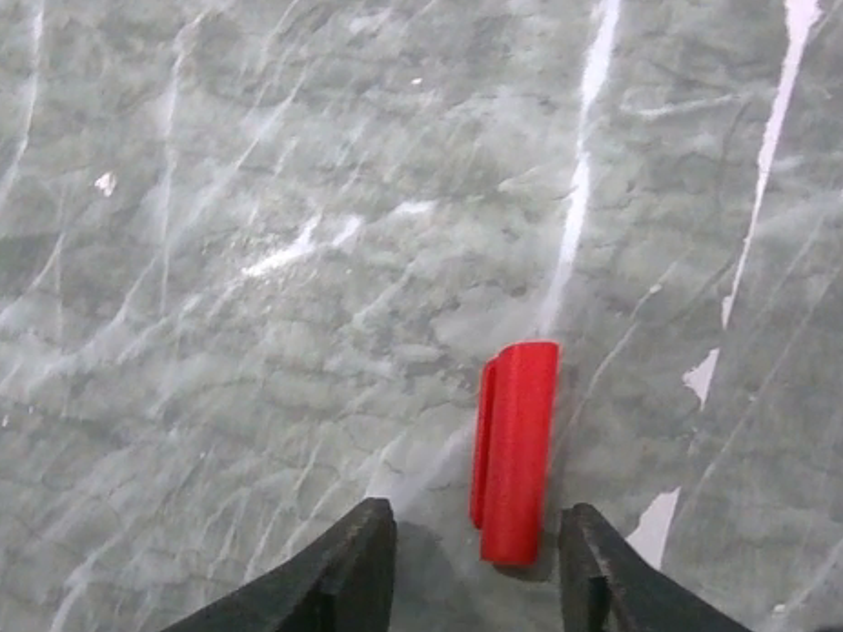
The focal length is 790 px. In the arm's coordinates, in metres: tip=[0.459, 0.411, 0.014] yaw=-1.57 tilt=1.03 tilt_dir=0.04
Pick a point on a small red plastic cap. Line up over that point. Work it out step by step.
Small red plastic cap: pixel (517, 392)
Going straight down, the gripper lands at: (477, 525)
Gap right in the picture ≈ 0.008 m
Gap up in the picture ≈ 0.025 m
Picture right, in the arm's axes = (cos(yaw), sin(yaw)) = (cos(-1.57), sin(-1.57)) = (0.001, -1.000)
Picture up, in the arm's axes = (-sin(yaw), cos(yaw)) = (1.000, 0.001)
Move = gap right × picture right + gap up × picture up = 0.008 × (0.001, -1.000) + 0.025 × (1.000, 0.001) = (0.025, -0.008) m
Target = tip + move = (0.459, 0.411) + (0.025, -0.008) = (0.484, 0.403) m
Length of the move = √(0.025² + (-0.008)²) = 0.026 m
Lined up before the move (within 0.02 m)? 0.026 ≥ 0.02, so no
